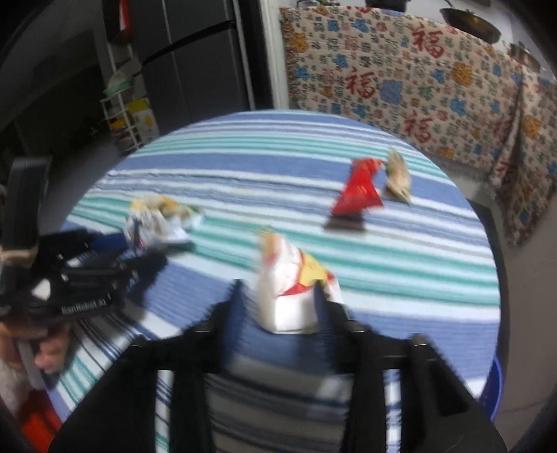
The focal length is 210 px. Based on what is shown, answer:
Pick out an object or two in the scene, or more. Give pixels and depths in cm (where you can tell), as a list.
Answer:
- red wrapper (355, 192): 18.4 cm
- crumpled yellow-and-white snack wrapper (157, 220): 17.9 cm
- tan wrapper (399, 178): 21.3 cm
- blue container (494, 387)

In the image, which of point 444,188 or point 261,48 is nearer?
point 444,188

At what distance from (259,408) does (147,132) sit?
2098 millimetres

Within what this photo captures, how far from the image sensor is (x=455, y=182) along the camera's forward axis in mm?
661

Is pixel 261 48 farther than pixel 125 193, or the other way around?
pixel 261 48

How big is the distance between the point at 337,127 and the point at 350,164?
0.14m

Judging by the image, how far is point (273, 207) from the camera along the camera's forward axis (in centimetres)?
22.9

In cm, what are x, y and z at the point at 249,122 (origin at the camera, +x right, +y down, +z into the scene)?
(-5.6, -22.8, 41.0)

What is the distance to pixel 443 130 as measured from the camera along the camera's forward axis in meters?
0.55

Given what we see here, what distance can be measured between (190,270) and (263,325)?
0.09 metres

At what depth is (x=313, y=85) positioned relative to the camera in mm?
708

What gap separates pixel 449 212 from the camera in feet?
0.66

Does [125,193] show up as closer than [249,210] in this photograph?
No

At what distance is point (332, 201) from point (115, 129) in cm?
238.7

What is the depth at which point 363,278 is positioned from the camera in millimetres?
163

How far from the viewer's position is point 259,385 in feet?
0.39

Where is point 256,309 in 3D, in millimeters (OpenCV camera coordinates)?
(-15, 61, 154)

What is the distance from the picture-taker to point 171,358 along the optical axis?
6.6cm
